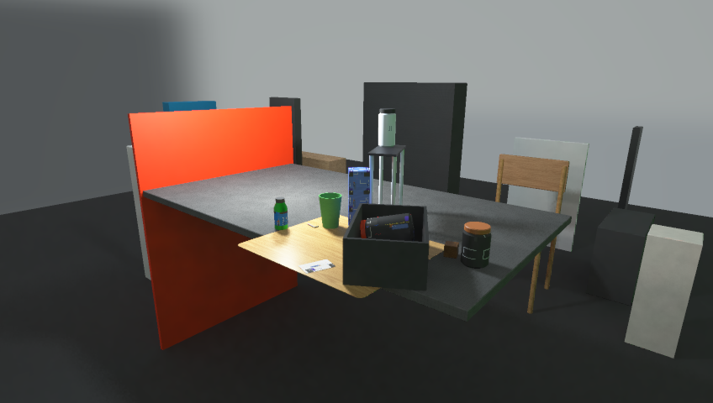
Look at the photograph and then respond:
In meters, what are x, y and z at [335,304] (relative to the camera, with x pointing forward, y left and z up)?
(2.509, 0.125, -0.625)

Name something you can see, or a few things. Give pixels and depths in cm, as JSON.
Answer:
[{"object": "cup", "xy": [330, 209], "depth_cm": 135.5}, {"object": "jar", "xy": [387, 128], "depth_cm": 146.8}, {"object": "bottle", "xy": [281, 214], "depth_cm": 135.4}, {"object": "card", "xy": [316, 266], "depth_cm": 109.7}]

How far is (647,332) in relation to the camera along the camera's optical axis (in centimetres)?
208.1

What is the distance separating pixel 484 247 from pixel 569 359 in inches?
53.16

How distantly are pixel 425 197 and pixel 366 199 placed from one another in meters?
0.52

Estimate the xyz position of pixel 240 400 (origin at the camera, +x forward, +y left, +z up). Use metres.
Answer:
(1.743, 0.491, -0.841)

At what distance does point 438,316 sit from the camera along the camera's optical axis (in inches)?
93.81

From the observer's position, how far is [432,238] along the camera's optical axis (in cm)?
131.3

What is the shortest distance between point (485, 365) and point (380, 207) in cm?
119.2

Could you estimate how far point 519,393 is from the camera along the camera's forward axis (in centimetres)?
179.9

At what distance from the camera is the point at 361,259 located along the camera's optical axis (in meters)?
0.97

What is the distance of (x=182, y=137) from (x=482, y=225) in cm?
147.4

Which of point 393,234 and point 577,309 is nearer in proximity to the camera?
point 393,234

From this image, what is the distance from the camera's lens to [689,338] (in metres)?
2.20

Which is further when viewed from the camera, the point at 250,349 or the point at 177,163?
the point at 250,349

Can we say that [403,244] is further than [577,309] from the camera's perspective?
No

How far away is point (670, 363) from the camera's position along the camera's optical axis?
78.64 inches

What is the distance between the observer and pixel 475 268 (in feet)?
3.60
